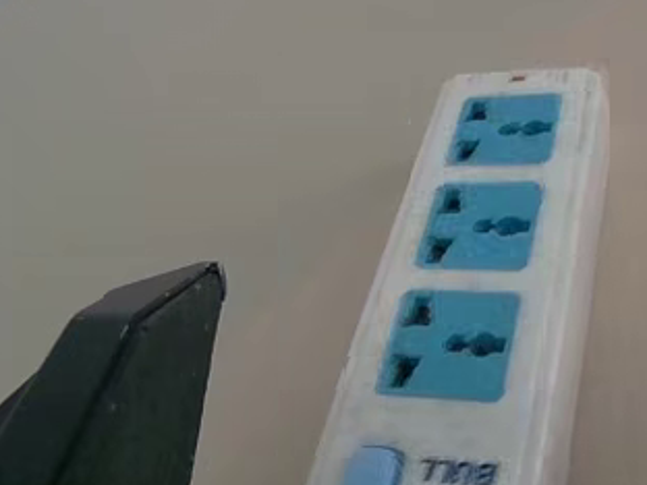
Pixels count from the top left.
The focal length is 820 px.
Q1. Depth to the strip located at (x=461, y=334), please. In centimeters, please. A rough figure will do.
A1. Approx. 20cm

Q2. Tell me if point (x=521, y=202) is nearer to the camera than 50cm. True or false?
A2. True

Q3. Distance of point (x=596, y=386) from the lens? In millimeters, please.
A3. Approx. 219mm

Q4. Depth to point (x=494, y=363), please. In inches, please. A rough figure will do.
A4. Approx. 8in

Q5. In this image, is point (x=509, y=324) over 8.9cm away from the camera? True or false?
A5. True

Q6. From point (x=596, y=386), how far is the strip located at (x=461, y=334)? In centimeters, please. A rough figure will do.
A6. Approx. 5cm

